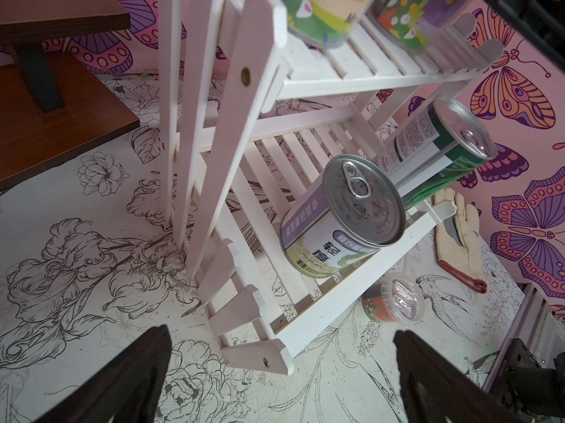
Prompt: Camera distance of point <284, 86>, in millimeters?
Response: 95

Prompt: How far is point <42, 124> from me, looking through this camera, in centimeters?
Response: 29.7

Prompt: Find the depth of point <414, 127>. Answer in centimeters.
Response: 23.1

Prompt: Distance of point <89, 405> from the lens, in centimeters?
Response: 5.9

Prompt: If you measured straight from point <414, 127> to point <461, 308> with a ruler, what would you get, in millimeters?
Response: 424

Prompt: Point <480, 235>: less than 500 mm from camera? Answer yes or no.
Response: No

